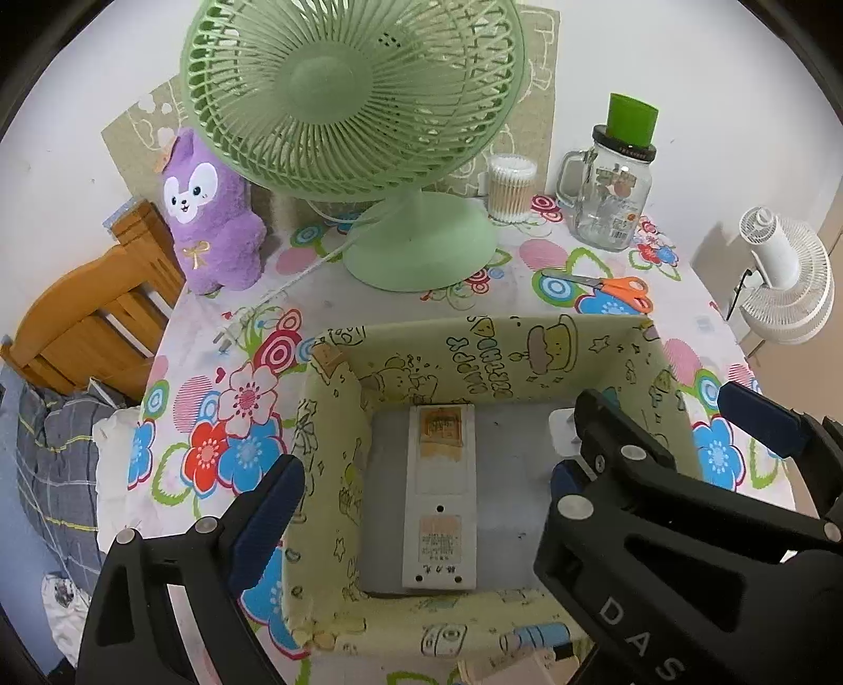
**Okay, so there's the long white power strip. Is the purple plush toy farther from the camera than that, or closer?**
Farther.

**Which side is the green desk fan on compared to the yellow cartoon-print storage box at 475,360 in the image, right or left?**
Left.

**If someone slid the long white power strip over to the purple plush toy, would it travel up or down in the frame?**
Up.

